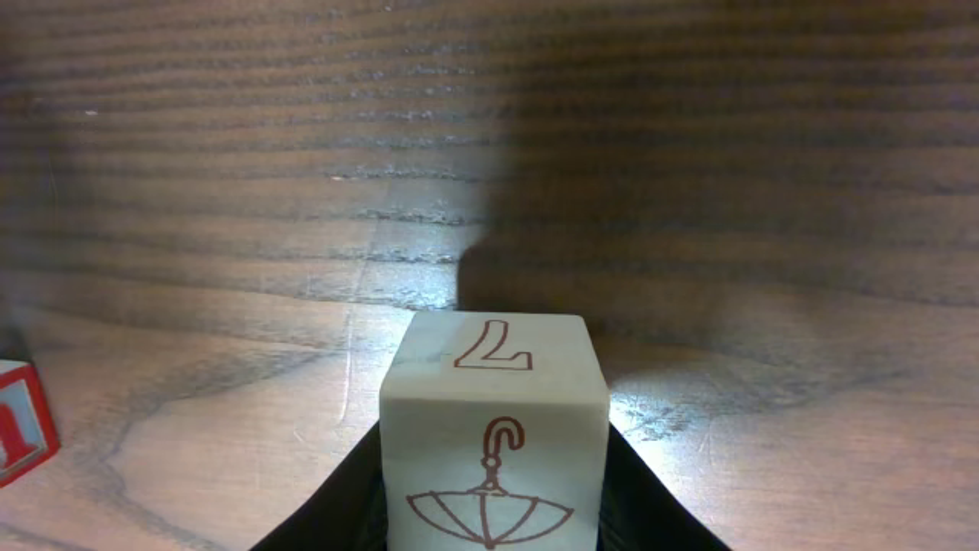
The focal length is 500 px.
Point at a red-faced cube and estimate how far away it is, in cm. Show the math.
Position in the image: (28, 438)
Edges: (29, 365), (29, 470)
Size in pixels = 470 - 365 = 105 px
Real size: about 2.9 cm
Depth = focal length * real size / size in pixels = 500 * 2.9 / 105 = 13.8 cm
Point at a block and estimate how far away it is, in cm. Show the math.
Position in the image: (494, 391)
Edges: (381, 431), (608, 431)
Size in pixels = 608 - 381 = 227 px
Real size: about 3.2 cm
Depth = focal length * real size / size in pixels = 500 * 3.2 / 227 = 7.0 cm
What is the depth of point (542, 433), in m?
0.07
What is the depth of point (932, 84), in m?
0.08
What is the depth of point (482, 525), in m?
0.07
